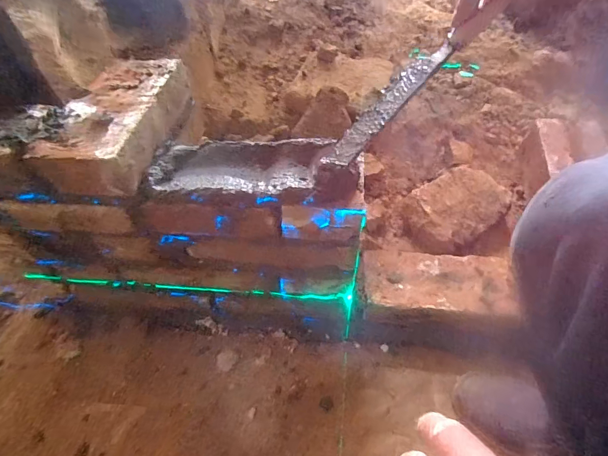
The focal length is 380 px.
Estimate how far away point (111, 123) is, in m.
0.455
